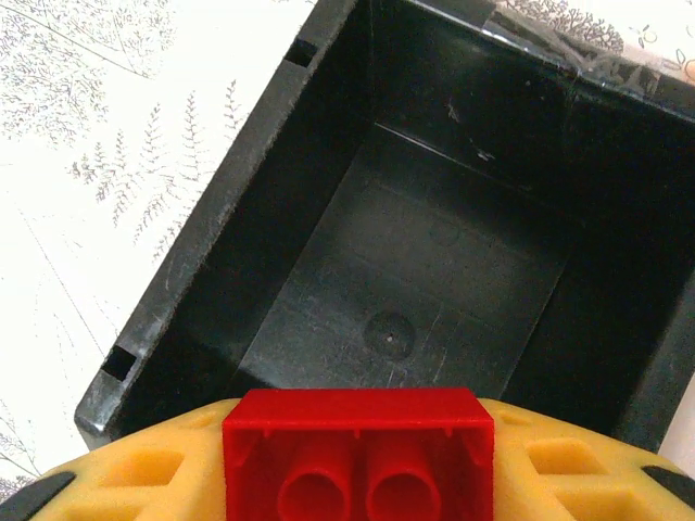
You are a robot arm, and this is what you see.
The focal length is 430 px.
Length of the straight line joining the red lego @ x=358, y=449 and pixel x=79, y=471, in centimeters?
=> 4.3 cm
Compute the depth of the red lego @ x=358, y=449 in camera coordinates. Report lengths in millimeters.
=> 70 mm
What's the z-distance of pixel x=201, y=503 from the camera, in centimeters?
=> 5.6 cm
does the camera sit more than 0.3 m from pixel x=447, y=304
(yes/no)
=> no
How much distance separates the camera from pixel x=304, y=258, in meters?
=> 0.176 m
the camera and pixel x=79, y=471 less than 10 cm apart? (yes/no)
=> yes
